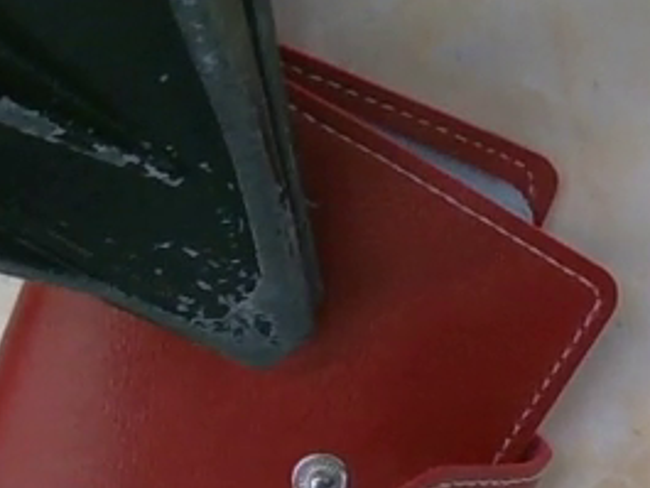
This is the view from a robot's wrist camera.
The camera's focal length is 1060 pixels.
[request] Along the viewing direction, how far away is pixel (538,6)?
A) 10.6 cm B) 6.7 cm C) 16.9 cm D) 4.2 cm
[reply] C
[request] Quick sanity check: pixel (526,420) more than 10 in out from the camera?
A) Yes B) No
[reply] B
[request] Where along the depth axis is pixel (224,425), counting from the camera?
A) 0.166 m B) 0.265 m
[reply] A
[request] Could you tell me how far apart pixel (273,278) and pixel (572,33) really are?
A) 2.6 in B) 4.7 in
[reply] A
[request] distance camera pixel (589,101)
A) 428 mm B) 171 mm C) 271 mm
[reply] B
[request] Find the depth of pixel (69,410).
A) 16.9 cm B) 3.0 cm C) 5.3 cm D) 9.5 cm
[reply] A
